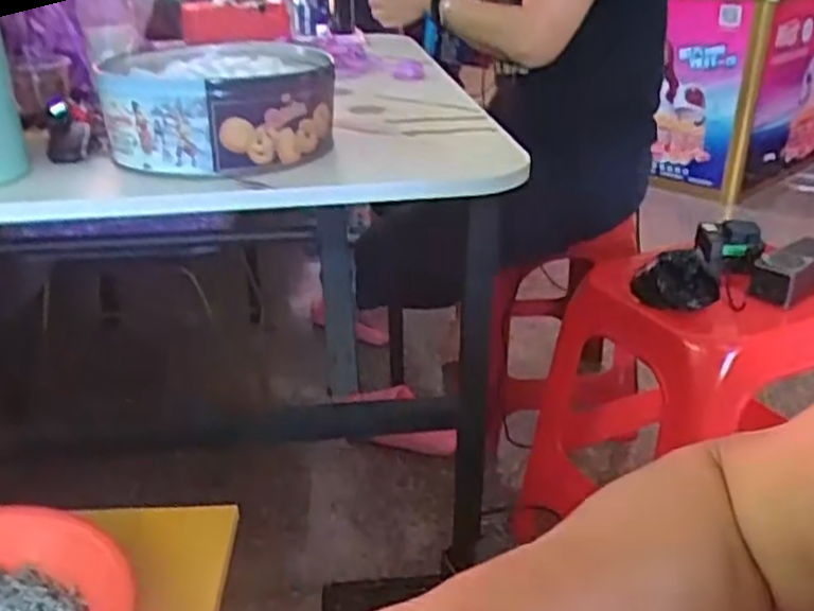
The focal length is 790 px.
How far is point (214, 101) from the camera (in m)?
0.66
